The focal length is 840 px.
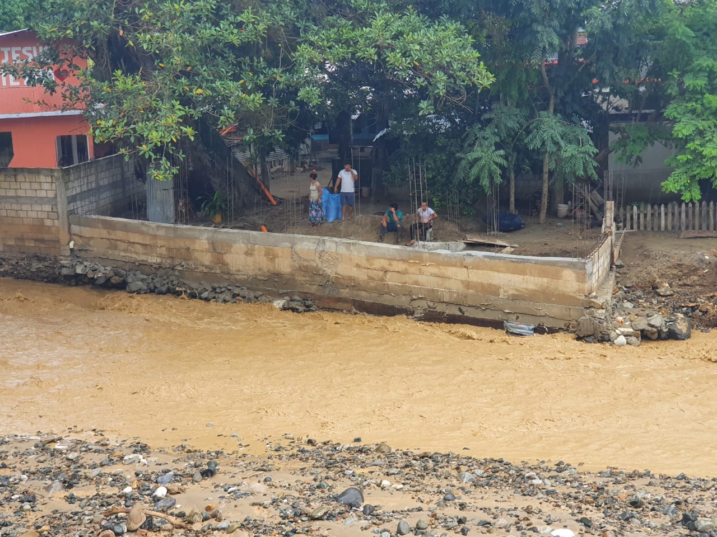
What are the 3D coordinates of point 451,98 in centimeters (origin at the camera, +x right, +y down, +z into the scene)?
(185, -337, 1675)

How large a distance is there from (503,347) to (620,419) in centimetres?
312

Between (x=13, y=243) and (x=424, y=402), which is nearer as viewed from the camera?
(x=424, y=402)

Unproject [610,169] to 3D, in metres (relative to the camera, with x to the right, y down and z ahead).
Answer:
(5.60, -2.21, 18.78)

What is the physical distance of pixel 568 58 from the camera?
17.4 metres

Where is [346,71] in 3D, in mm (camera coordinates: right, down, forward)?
(-262, -4283, 18375)

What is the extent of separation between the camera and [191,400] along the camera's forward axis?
11703 mm

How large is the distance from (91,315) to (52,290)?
6.91 ft

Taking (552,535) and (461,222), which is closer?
(552,535)

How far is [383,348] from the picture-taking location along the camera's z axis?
13742 millimetres

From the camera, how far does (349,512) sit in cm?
733

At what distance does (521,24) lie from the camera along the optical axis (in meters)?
16.5

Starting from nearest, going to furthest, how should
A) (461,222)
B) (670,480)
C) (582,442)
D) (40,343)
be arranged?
(670,480) → (582,442) → (40,343) → (461,222)

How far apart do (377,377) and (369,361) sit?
76 centimetres

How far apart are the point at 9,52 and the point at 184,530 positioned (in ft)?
51.8

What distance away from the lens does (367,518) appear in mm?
7211

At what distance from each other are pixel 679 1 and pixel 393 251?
7933mm

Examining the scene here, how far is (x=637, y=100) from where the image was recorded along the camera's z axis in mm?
17969

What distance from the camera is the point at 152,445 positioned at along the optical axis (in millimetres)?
9797

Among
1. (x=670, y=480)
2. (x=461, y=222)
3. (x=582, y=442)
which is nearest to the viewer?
(x=670, y=480)

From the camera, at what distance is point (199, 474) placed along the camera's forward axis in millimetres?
8406

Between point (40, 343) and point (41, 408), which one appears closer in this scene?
point (41, 408)

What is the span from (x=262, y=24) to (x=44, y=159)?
8068 mm
